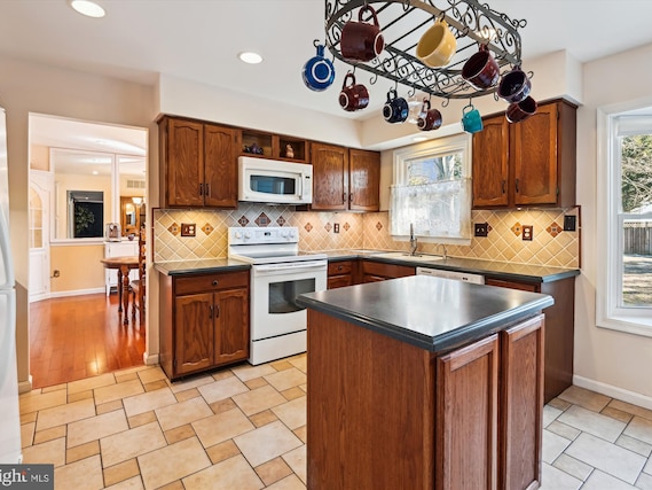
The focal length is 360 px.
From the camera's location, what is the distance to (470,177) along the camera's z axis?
3.48 meters

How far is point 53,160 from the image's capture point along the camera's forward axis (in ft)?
20.7

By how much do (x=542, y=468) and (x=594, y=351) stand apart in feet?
4.23

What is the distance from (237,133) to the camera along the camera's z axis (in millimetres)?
3418

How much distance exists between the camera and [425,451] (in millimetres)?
1126

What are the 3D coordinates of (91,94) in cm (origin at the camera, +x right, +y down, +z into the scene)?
(-190, -122, 303)

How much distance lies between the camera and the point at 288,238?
399 cm

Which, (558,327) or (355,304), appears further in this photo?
(558,327)

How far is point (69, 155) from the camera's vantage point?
20.9ft

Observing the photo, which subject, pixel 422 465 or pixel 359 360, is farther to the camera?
pixel 359 360

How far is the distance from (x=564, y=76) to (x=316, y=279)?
257cm

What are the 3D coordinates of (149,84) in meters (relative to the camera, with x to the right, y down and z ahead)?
(-1.53, -1.40, 3.23)

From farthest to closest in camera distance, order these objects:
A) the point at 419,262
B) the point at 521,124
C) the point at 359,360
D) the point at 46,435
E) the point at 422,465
1. the point at 419,262
2. the point at 521,124
3. the point at 46,435
4. the point at 359,360
5. the point at 422,465

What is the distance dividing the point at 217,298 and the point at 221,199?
0.91 metres

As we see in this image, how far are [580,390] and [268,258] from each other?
2.73 meters

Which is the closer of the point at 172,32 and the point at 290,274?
the point at 172,32

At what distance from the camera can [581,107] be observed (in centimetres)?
269

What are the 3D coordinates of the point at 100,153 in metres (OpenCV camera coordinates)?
(-3.88, -1.58, 6.45)

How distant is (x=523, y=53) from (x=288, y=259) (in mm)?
2452

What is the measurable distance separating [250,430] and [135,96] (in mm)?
2842

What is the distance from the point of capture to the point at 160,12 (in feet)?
6.99

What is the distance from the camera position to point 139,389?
9.28 feet

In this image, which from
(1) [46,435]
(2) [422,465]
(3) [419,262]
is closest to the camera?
(2) [422,465]
